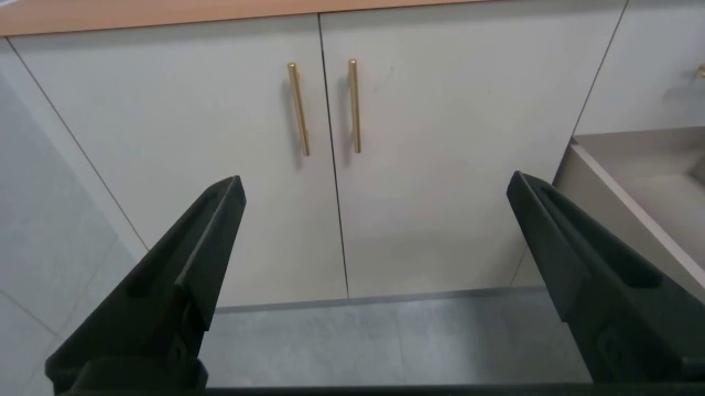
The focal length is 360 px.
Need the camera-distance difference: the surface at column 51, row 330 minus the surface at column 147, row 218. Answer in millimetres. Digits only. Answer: -115
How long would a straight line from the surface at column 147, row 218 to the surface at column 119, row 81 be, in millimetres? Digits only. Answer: 261
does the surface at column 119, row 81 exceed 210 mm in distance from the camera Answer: yes
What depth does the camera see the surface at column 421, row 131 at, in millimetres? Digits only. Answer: 579
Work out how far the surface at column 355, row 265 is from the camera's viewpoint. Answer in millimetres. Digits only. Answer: 801
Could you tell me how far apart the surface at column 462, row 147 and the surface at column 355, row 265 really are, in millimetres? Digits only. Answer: 350
